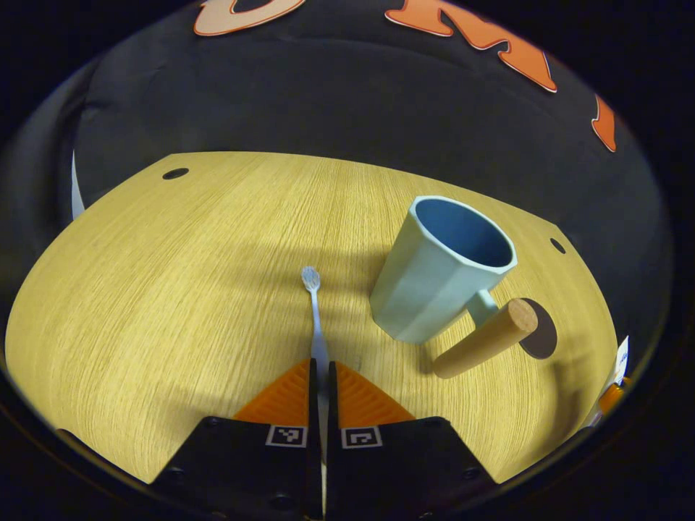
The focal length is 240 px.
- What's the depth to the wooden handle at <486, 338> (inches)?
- Approx. 4.2 inches
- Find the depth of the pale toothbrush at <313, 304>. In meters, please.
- Approx. 0.188 meters
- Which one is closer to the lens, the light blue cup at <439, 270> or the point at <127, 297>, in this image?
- The light blue cup at <439, 270>
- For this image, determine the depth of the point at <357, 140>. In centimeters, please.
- Approx. 40.5 centimeters
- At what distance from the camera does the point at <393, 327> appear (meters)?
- Approx. 0.175 meters
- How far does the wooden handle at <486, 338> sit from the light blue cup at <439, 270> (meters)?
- Approx. 0.053 meters
